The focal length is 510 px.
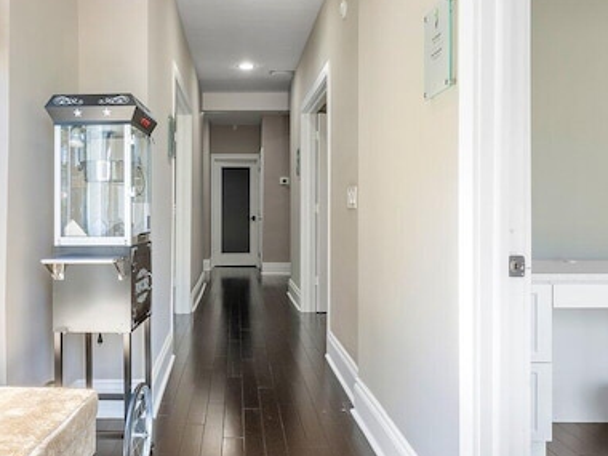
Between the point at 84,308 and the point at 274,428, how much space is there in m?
1.12

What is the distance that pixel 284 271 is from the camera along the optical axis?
8.45m

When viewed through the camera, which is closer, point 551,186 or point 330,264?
point 551,186

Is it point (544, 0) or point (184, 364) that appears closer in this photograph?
point (544, 0)

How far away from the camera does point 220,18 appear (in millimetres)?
4480

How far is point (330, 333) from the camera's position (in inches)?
148

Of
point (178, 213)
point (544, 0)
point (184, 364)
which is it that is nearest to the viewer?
point (544, 0)

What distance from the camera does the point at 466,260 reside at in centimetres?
148

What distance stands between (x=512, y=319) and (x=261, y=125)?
24.9 ft

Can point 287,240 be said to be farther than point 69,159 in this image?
Yes

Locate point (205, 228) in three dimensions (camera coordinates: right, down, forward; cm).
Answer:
(-157, 0, 796)

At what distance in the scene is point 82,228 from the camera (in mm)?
2334

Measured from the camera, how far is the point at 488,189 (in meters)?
1.43

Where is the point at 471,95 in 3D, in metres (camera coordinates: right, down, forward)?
(0.46, -0.37, 1.46)

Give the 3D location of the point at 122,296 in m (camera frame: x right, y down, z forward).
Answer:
(-0.77, 0.29, 2.11)

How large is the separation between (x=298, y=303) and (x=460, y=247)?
4.26 m

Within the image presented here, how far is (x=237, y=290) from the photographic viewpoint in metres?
6.82

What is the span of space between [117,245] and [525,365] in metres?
1.68

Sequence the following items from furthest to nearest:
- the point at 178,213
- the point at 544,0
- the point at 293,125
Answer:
the point at 293,125 > the point at 178,213 > the point at 544,0

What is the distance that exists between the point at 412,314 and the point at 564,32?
1.79 meters

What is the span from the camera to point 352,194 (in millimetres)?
3155

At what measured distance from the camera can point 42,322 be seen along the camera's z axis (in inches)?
88.1

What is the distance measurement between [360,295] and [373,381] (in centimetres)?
48
